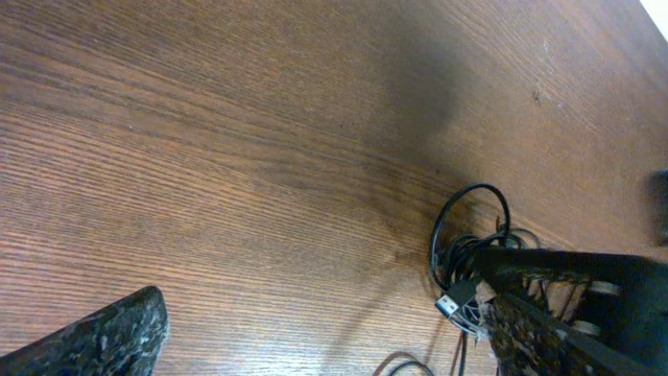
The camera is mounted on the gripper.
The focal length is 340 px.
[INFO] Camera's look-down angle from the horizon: 58°
